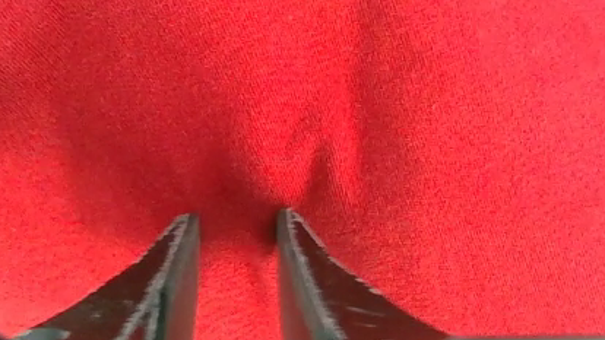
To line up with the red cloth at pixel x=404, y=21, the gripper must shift right.
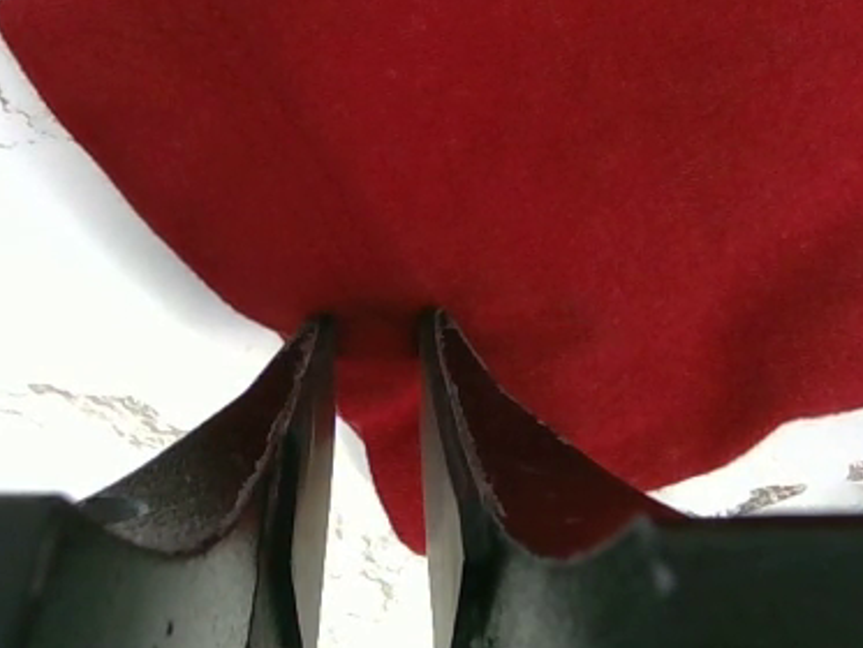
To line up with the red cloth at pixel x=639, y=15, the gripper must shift right.
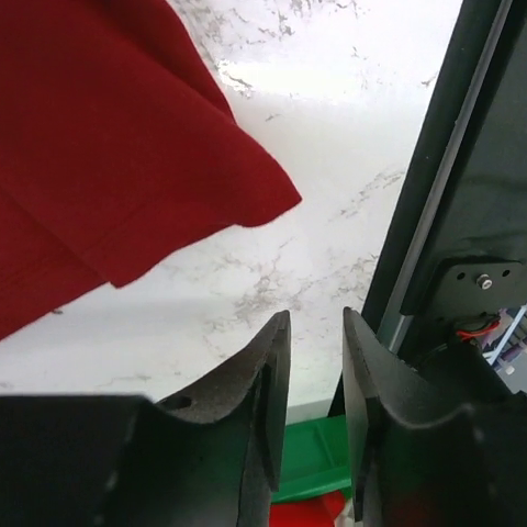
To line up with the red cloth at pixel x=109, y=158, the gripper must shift left.
